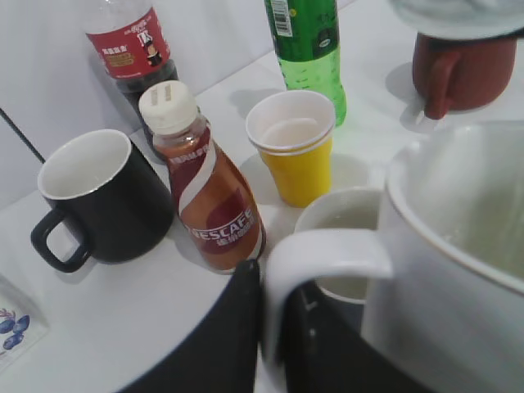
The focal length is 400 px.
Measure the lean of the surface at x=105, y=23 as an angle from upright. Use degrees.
38 deg
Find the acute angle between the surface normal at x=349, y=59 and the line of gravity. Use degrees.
0 deg
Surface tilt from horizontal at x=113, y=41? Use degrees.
88 deg
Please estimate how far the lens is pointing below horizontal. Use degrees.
47 deg
